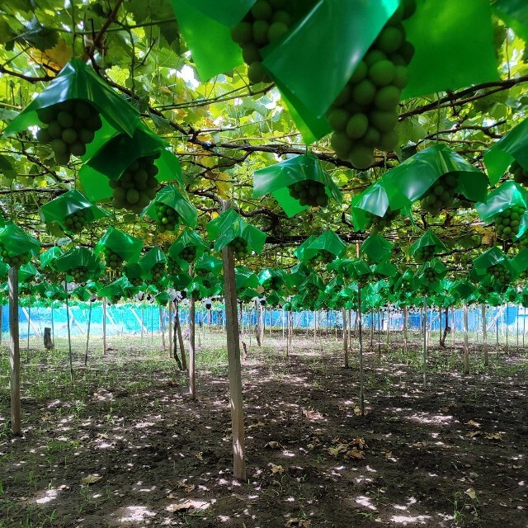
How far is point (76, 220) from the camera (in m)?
2.695
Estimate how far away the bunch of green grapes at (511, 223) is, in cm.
278.7
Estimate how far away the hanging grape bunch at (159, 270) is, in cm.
551.2
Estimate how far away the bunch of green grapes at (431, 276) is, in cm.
735.2
